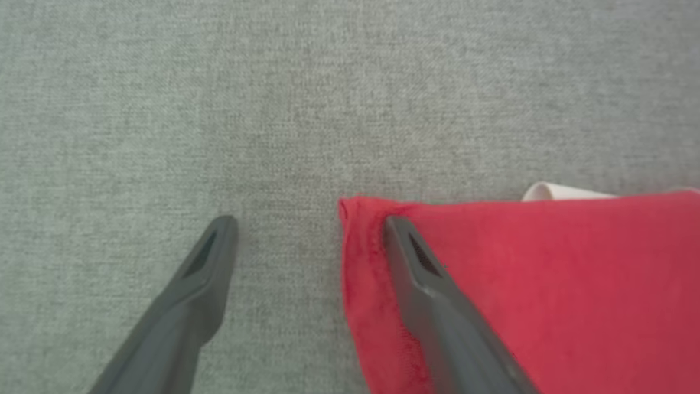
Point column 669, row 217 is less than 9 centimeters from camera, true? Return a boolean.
False
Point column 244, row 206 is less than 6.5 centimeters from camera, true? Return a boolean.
False
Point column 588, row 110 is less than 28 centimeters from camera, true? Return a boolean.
True
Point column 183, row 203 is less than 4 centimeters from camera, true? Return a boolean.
False
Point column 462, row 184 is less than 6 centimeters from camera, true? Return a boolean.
False
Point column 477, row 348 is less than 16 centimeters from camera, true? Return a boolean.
True
